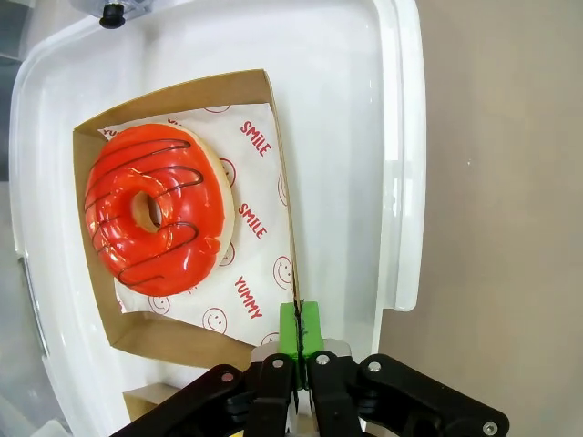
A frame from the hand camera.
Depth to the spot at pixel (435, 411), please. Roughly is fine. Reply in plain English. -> 0.07 m, roughly.
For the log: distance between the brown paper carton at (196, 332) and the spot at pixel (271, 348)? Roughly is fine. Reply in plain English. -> It's about 0.09 m.
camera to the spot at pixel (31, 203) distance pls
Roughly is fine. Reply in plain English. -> Close to 0.22 m.
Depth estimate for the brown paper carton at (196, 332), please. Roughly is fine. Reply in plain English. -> Roughly 0.19 m from the viewpoint.
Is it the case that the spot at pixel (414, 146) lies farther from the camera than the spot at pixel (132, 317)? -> no
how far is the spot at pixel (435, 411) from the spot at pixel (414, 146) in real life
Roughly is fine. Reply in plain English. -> About 0.10 m apart.
